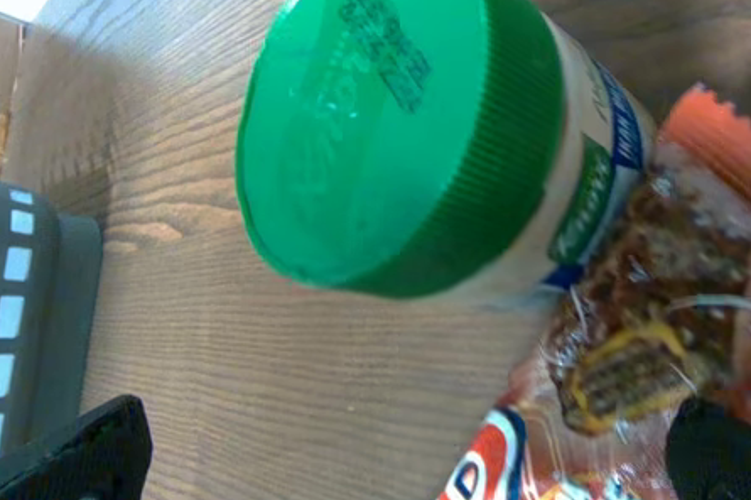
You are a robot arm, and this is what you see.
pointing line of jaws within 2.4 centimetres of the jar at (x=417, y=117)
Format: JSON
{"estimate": false}

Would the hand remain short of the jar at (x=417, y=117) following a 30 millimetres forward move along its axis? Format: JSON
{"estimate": false}

